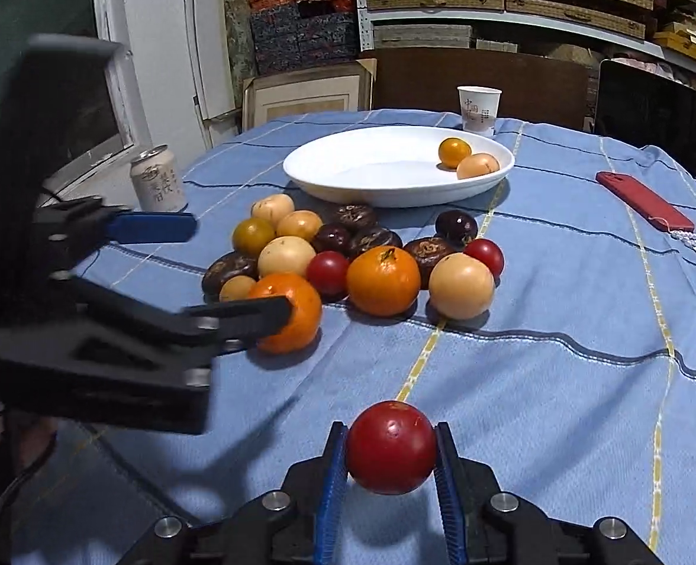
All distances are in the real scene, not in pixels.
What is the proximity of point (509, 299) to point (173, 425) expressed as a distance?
0.213 meters

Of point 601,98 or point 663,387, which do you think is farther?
point 601,98

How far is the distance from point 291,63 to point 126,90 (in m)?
0.774

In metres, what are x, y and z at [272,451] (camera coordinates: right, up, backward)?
(-0.039, -0.081, -0.162)

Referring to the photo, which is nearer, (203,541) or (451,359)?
(203,541)

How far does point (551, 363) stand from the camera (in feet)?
0.581

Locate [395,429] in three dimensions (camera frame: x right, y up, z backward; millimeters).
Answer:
(13, -42, -98)

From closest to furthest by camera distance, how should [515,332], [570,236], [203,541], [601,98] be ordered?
[203,541] < [515,332] < [570,236] < [601,98]

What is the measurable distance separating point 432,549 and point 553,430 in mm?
83

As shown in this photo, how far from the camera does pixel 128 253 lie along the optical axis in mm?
380

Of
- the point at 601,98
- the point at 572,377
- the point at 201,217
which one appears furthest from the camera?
the point at 601,98

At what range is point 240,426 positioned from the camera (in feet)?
0.577

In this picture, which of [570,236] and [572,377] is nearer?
[572,377]

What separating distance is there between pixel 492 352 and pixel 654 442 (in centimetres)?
10.8

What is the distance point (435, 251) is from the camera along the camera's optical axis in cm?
24.8

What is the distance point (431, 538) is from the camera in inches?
4.52

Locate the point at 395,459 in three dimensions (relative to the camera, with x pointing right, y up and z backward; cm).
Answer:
(1.3, -5.0, -9.3)

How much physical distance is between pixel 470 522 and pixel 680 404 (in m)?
0.180

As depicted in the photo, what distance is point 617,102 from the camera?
2.957 feet

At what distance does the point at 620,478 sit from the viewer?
114 millimetres

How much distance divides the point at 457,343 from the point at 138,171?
41.7 cm

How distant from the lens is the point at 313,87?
55.98 inches

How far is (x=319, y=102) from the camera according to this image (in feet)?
4.701
